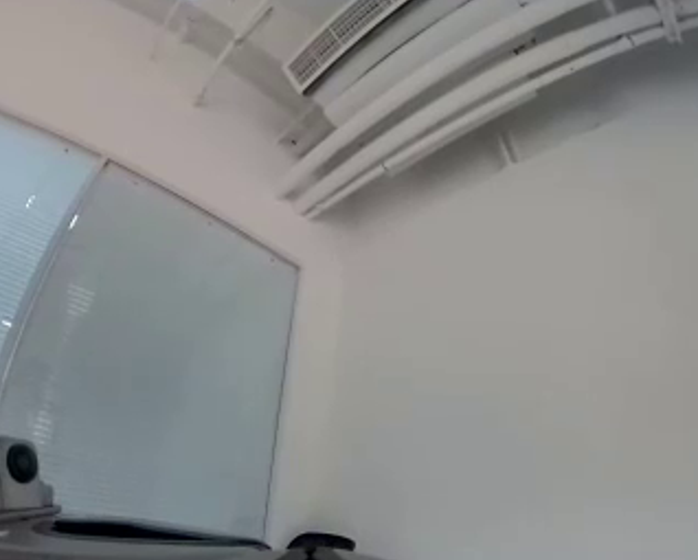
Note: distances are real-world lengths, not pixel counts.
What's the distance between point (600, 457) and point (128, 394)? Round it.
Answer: 152 cm
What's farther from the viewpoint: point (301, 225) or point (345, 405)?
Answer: point (301, 225)
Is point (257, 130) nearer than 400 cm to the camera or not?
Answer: yes
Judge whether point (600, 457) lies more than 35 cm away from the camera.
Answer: yes
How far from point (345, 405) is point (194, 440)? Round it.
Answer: 74 cm
